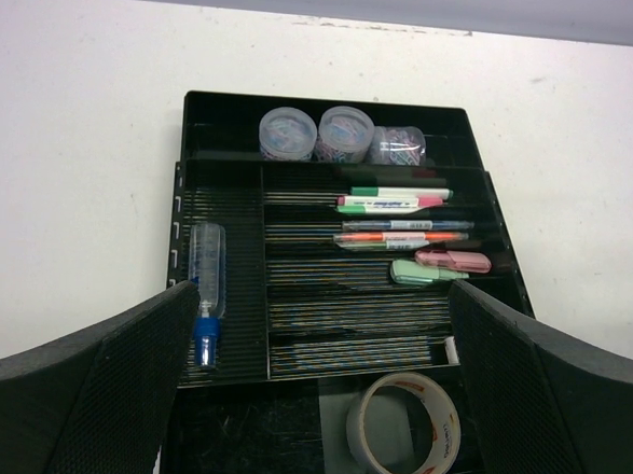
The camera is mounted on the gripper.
I need to move sideways to line up with the black tray at x=304, y=340, and the move is 2.5 cm left.
Of the tape roll at x=438, y=404 and the pink highlighter at x=455, y=260, the fingers are closer to the tape roll.
In the pointing direction, the distance still to close between the jaws and the black tray at x=304, y=340 is 10.9 cm.
